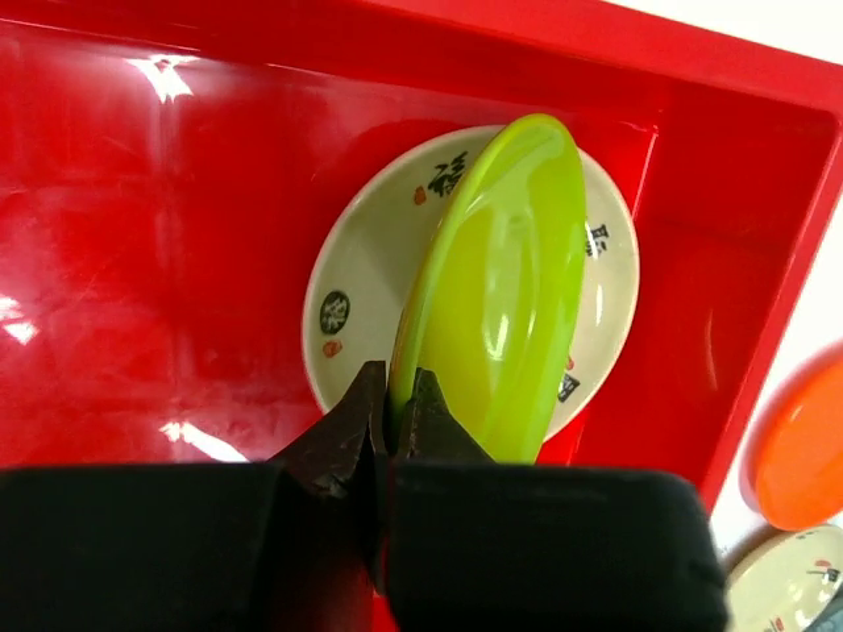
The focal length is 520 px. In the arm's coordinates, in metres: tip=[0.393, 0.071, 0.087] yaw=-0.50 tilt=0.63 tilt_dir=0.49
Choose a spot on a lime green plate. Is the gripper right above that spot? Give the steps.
Lime green plate: pixel (490, 310)
Going straight down, the gripper lands at: (354, 317)
Gap right in the image ≈ 0.040 m
Gap up in the image ≈ 0.008 m
Image right, in the arm's axes = (cos(yaw), sin(yaw)) = (cos(-0.50), sin(-0.50)) = (0.878, -0.479)
Image up, in the arm's axes = (-sin(yaw), cos(yaw)) = (0.479, 0.878)
Move = gap right * image right + gap up * image up = 0.040 * (0.878, -0.479) + 0.008 * (0.479, 0.878) = (0.039, -0.012) m
Goal = tip + move = (0.393, 0.071) + (0.039, -0.012) = (0.432, 0.059) m
Length of the move = sqrt(0.039^2 + (-0.012)^2) = 0.041 m
Lined up (within 0.02 m)? 0.041 >= 0.02, so no
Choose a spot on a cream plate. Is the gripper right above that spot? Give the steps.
Cream plate: pixel (373, 250)
Going straight down, the gripper lands at: (354, 317)
Gap right in the image ≈ 0.008 m
Gap up in the image ≈ 0.025 m
Image right, in the arm's axes = (cos(yaw), sin(yaw)) = (cos(-0.50), sin(-0.50)) = (0.878, -0.479)
Image up, in the arm's axes = (-sin(yaw), cos(yaw)) = (0.479, 0.878)
Move = gap right * image right + gap up * image up = 0.008 * (0.878, -0.479) + 0.025 * (0.479, 0.878) = (0.019, 0.018) m
Goal = tip + move = (0.393, 0.071) + (0.019, 0.018) = (0.412, 0.089) m
Length of the move = sqrt(0.019^2 + 0.018^2) = 0.026 m
Lined up (within 0.02 m)? 0.026 >= 0.02, so no
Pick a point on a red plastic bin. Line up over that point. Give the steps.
Red plastic bin: pixel (189, 144)
Going straight down, the gripper lands at: (354, 317)
Gap right in the image ≈ -0.049 m
Gap up in the image ≈ 0.062 m
Image right, in the arm's axes = (cos(yaw), sin(yaw)) = (cos(-0.50), sin(-0.50)) = (0.878, -0.479)
Image up, in the arm's axes = (-sin(yaw), cos(yaw)) = (0.479, 0.878)
Move = gap right * image right + gap up * image up = -0.049 * (0.878, -0.479) + 0.062 * (0.479, 0.878) = (-0.013, 0.078) m
Goal = tip + move = (0.393, 0.071) + (-0.013, 0.078) = (0.380, 0.149) m
Length of the move = sqrt((-0.013)^2 + 0.078^2) = 0.079 m
Lined up before the move (within 0.02 m)? 0.079 >= 0.02, so no
